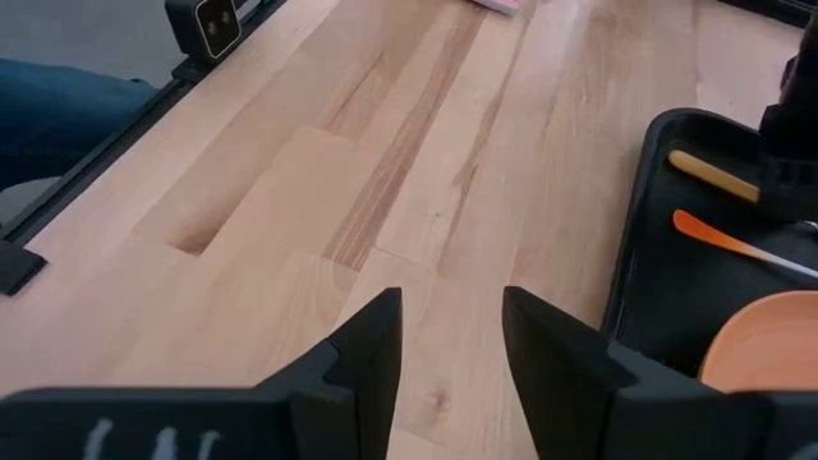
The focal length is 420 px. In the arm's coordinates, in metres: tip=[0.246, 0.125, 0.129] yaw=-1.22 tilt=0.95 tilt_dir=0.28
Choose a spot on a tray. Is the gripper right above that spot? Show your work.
Tray: at (685, 283)
Where the gripper would land: (406, 407)
Offset right in the picture ≈ 0.200 m
Offset up in the picture ≈ 0.089 m
Picture right, in the arm's axes = (cos(yaw), sin(yaw)) = (cos(-1.22), sin(-1.22)) = (0.344, -0.939)
Picture up, in the arm's axes = (-sin(yaw), cos(yaw)) = (0.939, 0.344)
Move = offset right × picture right + offset up × picture up = 0.200 × (0.344, -0.939) + 0.089 × (0.939, 0.344) = (0.152, -0.157) m
Target = tip + move = (0.246, 0.125) + (0.152, -0.157) = (0.398, -0.032) m
Distance to move = √(0.152² + (-0.157)²) = 0.219 m
Lined up (within 0.02 m)? 0.219 ≥ 0.02, so no
